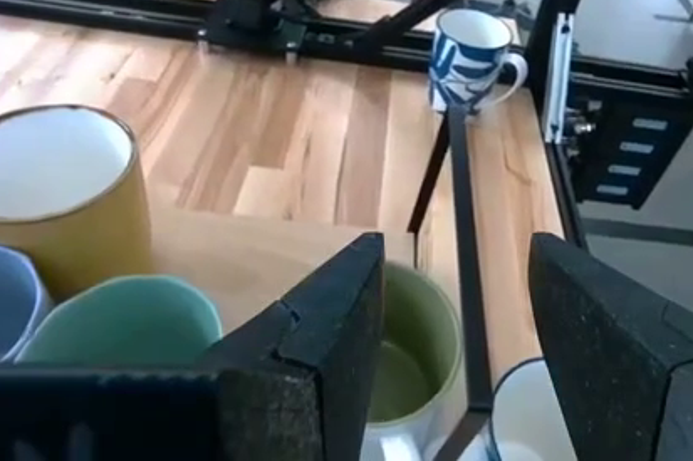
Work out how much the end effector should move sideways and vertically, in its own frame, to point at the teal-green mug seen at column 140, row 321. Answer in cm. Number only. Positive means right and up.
-15.8, -12.3
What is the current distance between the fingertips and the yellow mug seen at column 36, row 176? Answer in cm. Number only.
30.1
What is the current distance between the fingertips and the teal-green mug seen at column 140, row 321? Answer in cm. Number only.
24.8
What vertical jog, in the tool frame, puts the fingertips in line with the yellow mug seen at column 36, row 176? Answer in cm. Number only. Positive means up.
-5.7
